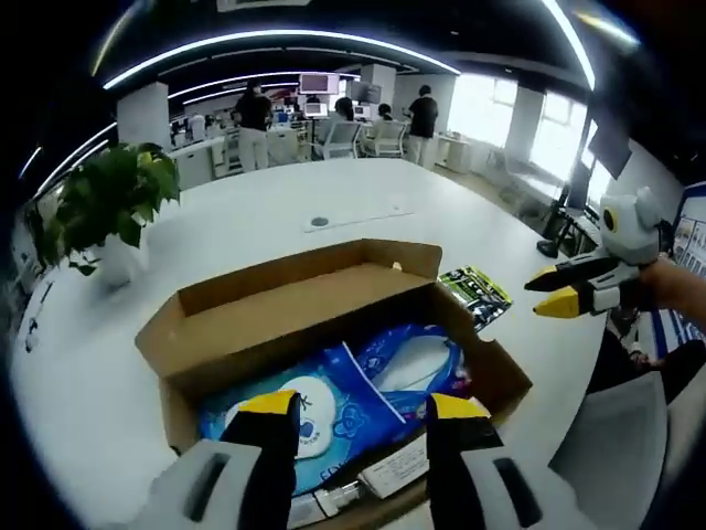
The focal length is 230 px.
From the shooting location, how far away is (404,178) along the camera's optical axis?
2.667 ft

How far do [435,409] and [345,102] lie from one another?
2683 mm

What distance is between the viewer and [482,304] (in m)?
0.351

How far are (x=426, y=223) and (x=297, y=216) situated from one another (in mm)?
310

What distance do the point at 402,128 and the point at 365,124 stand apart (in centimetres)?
52.3

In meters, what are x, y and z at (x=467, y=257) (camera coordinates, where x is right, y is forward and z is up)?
(0.214, 0.452, 0.064)

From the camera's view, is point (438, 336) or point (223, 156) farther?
point (223, 156)

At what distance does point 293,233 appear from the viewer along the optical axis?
45.5cm

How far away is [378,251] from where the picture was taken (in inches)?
13.40

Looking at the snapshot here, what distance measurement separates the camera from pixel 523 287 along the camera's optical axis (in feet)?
1.316

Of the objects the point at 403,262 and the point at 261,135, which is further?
the point at 261,135

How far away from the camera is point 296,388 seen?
0.616ft

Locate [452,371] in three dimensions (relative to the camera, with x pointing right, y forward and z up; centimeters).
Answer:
(8.9, 21.2, -8.4)

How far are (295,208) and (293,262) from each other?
29.4cm

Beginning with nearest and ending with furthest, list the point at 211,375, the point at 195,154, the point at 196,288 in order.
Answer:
the point at 211,375 → the point at 196,288 → the point at 195,154

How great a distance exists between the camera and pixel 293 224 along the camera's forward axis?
483mm

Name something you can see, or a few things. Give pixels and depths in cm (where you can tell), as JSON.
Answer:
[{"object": "blue soft pack", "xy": [353, 398], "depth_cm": 18.6}, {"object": "potted green plant", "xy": [106, 210]}, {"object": "round white table", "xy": [332, 210], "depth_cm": 54.5}, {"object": "open cardboard shoe box", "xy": [276, 304], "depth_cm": 25.0}]

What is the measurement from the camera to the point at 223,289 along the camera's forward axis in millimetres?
271
